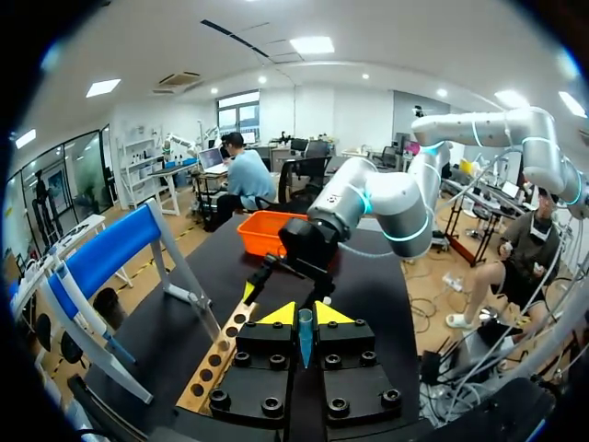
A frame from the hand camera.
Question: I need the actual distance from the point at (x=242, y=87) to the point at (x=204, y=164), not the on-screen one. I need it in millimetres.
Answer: approx. 3667mm

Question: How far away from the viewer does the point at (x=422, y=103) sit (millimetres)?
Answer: approx. 3596mm

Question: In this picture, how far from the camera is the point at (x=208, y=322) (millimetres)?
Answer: approx. 202mm

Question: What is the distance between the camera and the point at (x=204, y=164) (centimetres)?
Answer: approx. 191.2cm

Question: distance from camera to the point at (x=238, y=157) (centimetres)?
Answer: approx. 160.3cm

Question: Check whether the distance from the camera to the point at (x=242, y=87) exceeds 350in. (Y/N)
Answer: N

